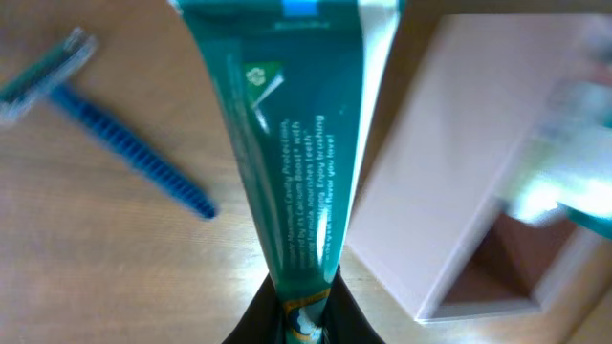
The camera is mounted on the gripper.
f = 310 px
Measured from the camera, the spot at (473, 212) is 17.6 cm away.
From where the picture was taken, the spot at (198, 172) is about 18.6 cm away.
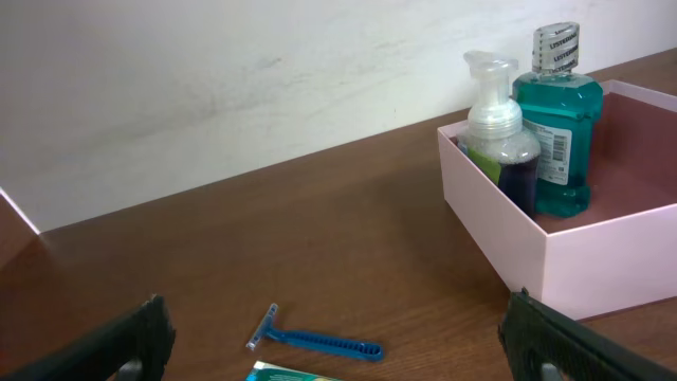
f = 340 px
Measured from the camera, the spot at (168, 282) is 41.8 cm away.
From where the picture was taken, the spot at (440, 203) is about 41.1 cm away.
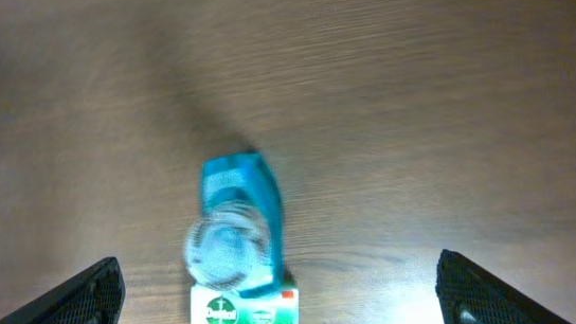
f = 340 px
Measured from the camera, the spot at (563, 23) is 30.6 cm away.
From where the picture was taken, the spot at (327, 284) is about 30.7 cm away.
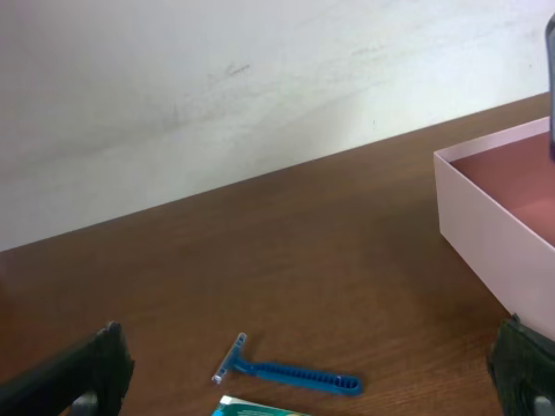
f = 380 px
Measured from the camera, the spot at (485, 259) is 28.4 cm away.
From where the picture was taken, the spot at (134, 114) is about 59.6 cm away.
